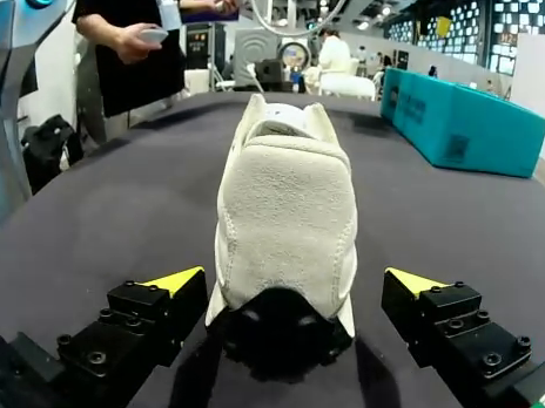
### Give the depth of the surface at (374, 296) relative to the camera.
Approx. 16.2 cm

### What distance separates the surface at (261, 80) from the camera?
Approx. 248.8 cm

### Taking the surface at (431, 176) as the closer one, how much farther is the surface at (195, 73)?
Approx. 364.9 cm

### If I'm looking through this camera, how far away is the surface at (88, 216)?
Approx. 23.2 cm

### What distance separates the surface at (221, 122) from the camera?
Approx. 51.7 cm

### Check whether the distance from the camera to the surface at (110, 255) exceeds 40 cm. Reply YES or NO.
NO

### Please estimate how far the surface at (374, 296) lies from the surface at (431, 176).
Approx. 25.0 cm

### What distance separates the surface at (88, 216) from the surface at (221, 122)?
Approx. 36.1 cm

